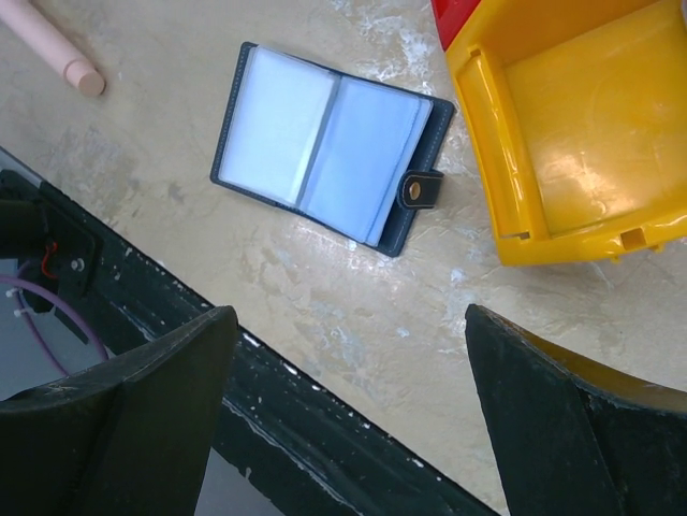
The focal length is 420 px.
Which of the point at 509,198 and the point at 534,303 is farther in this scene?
the point at 534,303

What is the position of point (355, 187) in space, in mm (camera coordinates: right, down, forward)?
(2, -51, 278)

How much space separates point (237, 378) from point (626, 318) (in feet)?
0.929

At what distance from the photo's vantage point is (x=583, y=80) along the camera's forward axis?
221 mm

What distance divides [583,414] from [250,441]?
324 mm

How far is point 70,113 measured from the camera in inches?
17.41

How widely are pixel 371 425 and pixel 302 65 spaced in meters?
0.253

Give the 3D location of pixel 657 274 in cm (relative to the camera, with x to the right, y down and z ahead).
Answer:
(15.8, 0.5, 21.5)

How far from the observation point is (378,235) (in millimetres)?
269

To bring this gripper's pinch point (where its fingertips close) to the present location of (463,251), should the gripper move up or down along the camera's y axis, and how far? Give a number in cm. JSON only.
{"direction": "up", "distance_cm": 2.6}

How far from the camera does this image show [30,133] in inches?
18.91

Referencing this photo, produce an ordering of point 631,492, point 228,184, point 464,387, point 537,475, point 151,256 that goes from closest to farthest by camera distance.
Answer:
1. point 631,492
2. point 537,475
3. point 464,387
4. point 228,184
5. point 151,256

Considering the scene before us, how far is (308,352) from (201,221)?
0.148 m

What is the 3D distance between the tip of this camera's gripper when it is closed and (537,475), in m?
0.077

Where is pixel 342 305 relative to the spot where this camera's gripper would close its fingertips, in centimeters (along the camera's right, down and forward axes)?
(-0.5, 1.2, 15.5)

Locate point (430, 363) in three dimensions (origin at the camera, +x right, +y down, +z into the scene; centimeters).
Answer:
(5.2, 6.5, 27.7)

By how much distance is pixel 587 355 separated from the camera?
23.3 cm

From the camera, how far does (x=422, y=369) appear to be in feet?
0.918

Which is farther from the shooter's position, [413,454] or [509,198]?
[413,454]

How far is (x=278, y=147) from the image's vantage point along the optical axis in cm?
29.7

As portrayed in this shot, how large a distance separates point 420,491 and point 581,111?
0.834ft

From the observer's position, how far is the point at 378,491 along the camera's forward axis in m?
0.297

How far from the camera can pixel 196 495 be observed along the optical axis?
0.114m

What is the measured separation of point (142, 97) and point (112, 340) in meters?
0.240

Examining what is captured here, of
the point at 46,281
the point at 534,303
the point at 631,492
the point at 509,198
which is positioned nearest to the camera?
the point at 631,492

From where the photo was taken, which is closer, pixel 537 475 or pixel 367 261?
pixel 537 475

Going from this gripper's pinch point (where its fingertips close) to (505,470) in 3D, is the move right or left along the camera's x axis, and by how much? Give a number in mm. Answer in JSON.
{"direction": "right", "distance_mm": 42}
